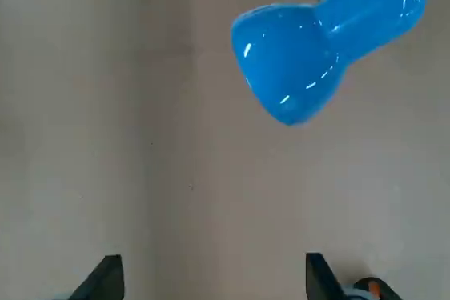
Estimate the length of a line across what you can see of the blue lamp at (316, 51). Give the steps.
Actual size ≈ 13.3 cm
Opposite edges: (246, 78), (423, 10)
Size in the image = √((423 − 246)² + (78 − 10)²) = 190 px
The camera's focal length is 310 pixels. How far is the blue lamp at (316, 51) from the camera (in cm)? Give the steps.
Depth = focal length × actual size ÷ size in the image = 310 × 13.3 ÷ 190 = 21.7 cm
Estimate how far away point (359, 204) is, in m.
0.556
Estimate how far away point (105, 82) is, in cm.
53.9
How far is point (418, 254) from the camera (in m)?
0.562
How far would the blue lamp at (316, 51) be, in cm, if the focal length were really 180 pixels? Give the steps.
Depth = focal length × actual size ÷ size in the image = 180 × 13.3 ÷ 190 = 12.6 cm
